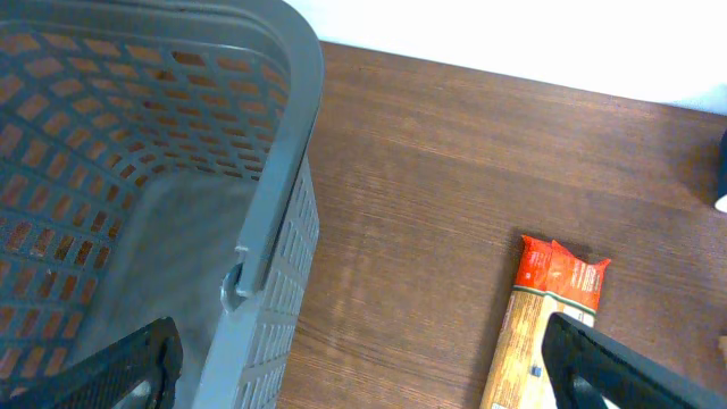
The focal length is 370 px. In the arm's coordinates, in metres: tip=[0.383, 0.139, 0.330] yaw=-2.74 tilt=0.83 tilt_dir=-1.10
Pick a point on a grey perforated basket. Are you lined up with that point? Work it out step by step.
Grey perforated basket: pixel (160, 91)
Where the gripper would land if it went straight down: (385, 347)
Gap right in the image: about -0.184 m
Gap up in the image: about 0.200 m
Image right, in the arm's axes = (cos(yaw), sin(yaw)) = (cos(-2.74), sin(-2.74)) = (-0.920, -0.391)
Image up, in the arm's axes = (-sin(yaw), cos(yaw)) = (0.391, -0.920)
Move = gap right * image right + gap up * image up = -0.184 * (-0.920, -0.391) + 0.200 * (0.391, -0.920) = (0.247, -0.112) m
Target = tip + move = (0.383, 0.139) + (0.247, -0.112) = (0.630, 0.027) m
Length of the move = sqrt(0.247^2 + (-0.112)^2) = 0.271 m
Lined up (within 0.02 m)? 0.271 >= 0.02, so no
